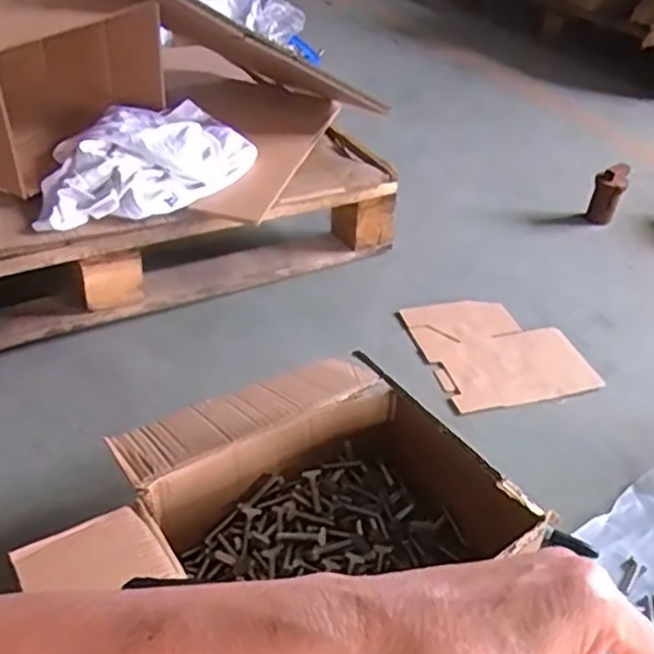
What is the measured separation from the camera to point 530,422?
3.328 feet

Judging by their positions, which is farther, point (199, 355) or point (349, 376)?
point (199, 355)

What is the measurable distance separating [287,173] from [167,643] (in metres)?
1.051

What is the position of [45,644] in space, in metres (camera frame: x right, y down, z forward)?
(-0.090, 0.102, 0.219)

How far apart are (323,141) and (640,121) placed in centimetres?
119.1

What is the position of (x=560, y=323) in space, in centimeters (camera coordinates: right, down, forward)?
(41.7, -0.5, 122.1)

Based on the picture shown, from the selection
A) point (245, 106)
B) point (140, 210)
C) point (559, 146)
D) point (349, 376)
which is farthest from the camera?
point (559, 146)

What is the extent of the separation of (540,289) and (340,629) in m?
1.186

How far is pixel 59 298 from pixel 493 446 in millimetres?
743

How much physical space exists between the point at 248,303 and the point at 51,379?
339 mm

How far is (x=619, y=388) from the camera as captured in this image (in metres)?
1.093

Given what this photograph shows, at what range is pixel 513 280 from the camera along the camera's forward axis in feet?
4.409

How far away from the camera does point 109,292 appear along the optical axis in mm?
1117

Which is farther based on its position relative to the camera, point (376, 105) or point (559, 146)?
point (559, 146)

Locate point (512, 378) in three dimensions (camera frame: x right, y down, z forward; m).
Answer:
(0.297, 0.083, 1.096)

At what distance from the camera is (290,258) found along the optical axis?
130.8 centimetres

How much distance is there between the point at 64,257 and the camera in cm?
103.2

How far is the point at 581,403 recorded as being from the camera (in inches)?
41.48

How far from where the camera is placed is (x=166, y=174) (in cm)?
110.4

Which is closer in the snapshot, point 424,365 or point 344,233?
point 424,365

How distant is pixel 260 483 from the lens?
777 millimetres

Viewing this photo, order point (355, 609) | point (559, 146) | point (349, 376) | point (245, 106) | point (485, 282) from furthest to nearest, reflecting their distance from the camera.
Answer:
point (559, 146)
point (245, 106)
point (485, 282)
point (349, 376)
point (355, 609)

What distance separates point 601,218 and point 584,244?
0.117 m
